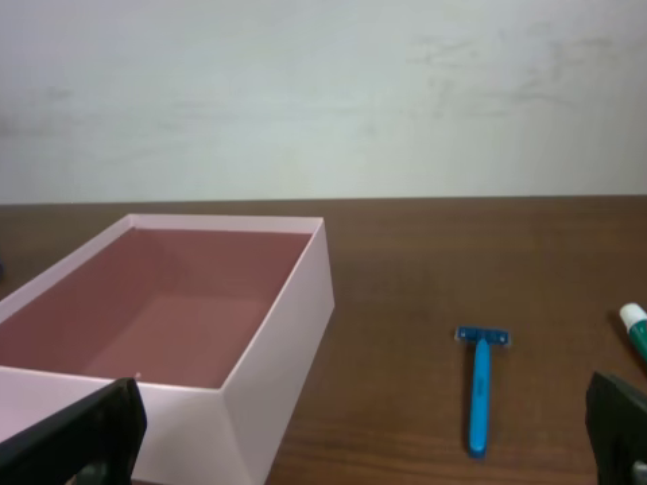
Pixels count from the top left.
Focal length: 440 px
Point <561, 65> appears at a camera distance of 49.1 cm.
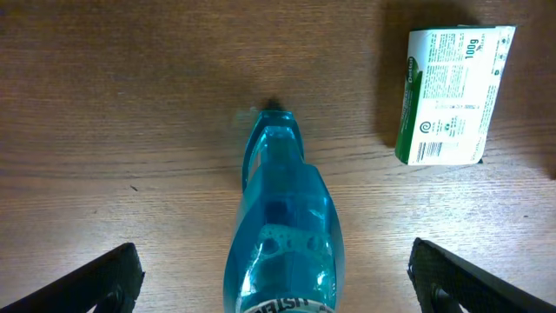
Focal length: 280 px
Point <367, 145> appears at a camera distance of 21.2 cm.
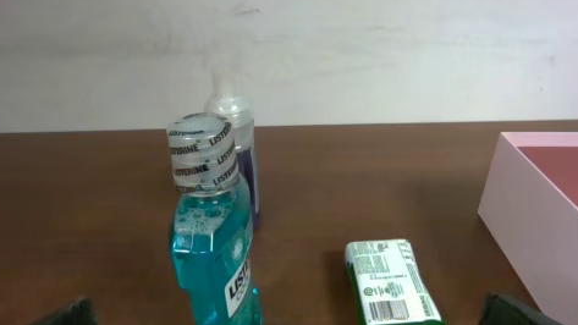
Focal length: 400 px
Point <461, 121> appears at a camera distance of 63.3 cm.
